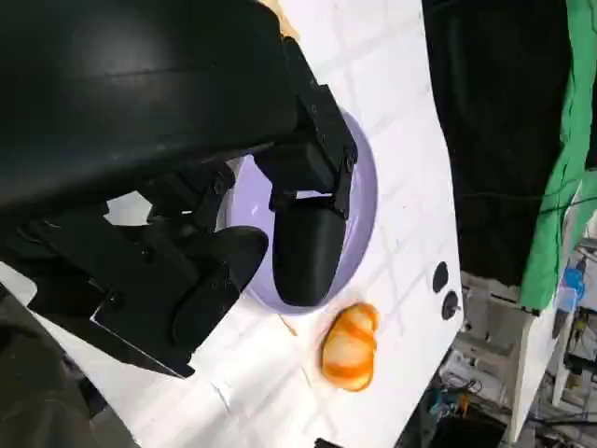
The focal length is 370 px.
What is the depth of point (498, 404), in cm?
189.0
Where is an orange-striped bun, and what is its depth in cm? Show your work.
Position in the image: (349, 346)
Edges: (345, 389), (351, 304)
Apparent size = sqrt((351 - 345)^2 + (389 - 304)^2) = 85 px
Real size ≈ 9.5 cm
Depth = focal length * real size / apparent size = 370 * 9.5 / 85 = 41.4 cm
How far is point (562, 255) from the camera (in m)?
0.905
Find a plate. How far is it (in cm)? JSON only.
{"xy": [363, 200], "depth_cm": 40.5}
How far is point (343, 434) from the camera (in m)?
0.479
